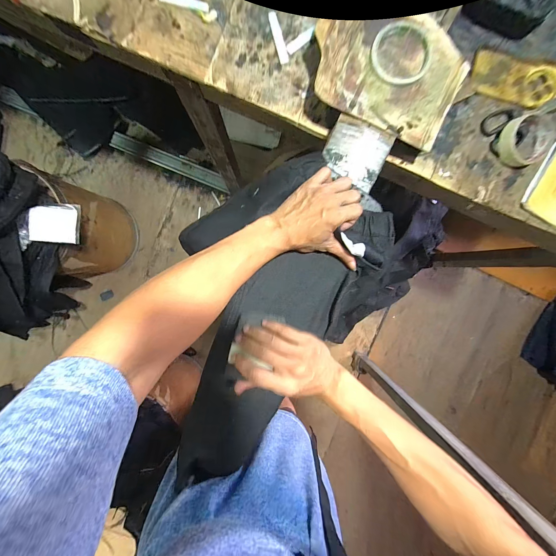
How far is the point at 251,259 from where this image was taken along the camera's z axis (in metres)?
0.337

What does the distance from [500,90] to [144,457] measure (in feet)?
4.221

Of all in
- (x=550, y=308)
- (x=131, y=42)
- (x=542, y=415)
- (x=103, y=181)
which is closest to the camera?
(x=131, y=42)

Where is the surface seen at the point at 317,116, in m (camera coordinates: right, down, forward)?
(0.071, -0.292, 0.473)

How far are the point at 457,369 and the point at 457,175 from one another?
4.871 ft

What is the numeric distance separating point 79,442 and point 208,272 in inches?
6.56

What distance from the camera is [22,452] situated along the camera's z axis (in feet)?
0.462

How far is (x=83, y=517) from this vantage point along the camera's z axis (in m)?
0.152

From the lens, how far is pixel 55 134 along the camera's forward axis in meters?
1.330

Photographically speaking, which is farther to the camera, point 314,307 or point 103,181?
point 103,181

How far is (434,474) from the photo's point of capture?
30.7 centimetres

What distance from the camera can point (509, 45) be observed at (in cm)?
48.5

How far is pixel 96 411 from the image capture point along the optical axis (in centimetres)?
17.2

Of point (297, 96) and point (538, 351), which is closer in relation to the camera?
point (297, 96)

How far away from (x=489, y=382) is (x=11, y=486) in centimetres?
219.3

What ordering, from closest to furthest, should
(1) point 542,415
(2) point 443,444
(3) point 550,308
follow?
(2) point 443,444 < (3) point 550,308 < (1) point 542,415

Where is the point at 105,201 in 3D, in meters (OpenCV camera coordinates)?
(-0.734, -0.326, 1.114)

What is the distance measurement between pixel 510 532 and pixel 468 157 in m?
0.539

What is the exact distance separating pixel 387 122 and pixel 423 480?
0.496m

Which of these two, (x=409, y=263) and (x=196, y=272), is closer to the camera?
(x=196, y=272)

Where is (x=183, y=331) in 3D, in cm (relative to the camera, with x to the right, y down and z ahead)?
(-9.4, 5.3, 26.0)

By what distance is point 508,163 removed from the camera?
48.1 cm

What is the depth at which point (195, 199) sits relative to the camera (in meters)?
1.339
